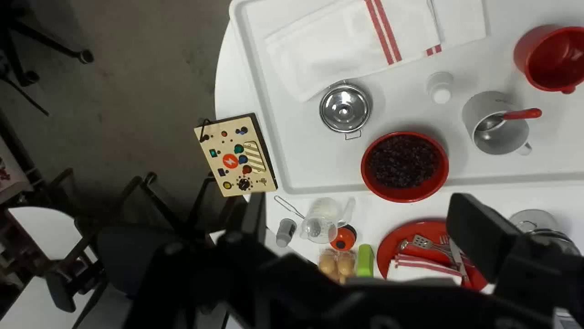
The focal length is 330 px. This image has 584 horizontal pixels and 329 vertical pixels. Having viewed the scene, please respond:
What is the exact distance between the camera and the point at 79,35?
1.584 metres

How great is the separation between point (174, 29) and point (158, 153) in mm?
671

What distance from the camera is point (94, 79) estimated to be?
1.682 metres

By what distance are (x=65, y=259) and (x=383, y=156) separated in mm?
1334

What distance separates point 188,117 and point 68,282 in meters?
0.876

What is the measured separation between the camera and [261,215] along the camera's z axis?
0.445 feet

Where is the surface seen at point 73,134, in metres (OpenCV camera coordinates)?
(-1.249, -0.177, 1.898)

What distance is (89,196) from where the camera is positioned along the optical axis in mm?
2122

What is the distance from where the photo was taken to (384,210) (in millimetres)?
772

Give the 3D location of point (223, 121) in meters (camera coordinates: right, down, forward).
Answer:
(-0.155, -0.097, 0.733)

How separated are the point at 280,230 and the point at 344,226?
157 mm

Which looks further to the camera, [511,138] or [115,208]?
[115,208]

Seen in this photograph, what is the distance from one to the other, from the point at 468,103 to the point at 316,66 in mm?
287

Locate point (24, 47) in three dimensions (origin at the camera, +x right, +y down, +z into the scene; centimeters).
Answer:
(-135.8, -59.5, 168.8)

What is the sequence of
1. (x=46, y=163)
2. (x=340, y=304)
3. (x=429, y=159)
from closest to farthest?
(x=340, y=304)
(x=429, y=159)
(x=46, y=163)

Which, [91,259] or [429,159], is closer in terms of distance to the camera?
[429,159]

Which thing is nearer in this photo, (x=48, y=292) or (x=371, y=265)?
(x=371, y=265)

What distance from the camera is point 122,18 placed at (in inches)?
58.68

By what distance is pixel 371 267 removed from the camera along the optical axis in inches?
31.56

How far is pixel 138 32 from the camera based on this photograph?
1.505 meters

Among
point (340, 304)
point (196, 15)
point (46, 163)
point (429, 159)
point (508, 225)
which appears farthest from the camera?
point (46, 163)

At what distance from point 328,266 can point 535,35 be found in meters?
0.614

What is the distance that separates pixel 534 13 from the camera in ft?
1.726
